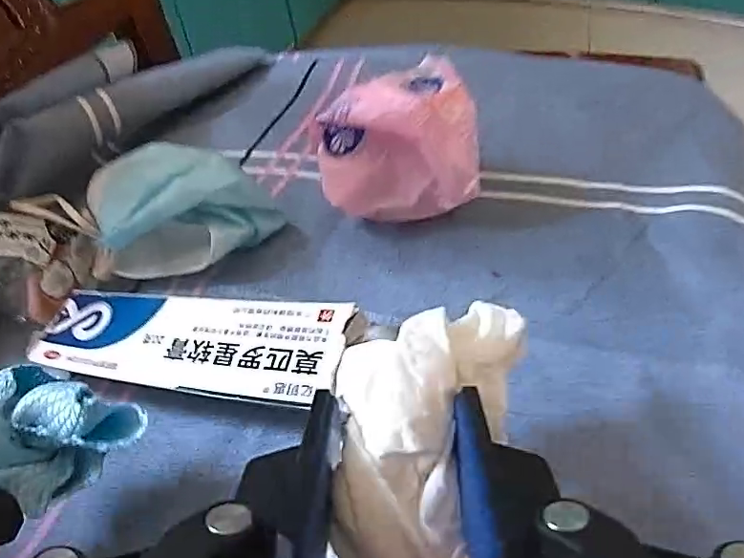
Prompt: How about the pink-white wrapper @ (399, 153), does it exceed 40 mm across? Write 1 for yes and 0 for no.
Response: 1

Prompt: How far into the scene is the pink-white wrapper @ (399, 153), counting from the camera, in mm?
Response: 226 mm

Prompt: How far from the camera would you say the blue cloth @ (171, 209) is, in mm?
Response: 230 mm

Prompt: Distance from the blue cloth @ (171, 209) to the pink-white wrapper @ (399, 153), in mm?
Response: 97 mm

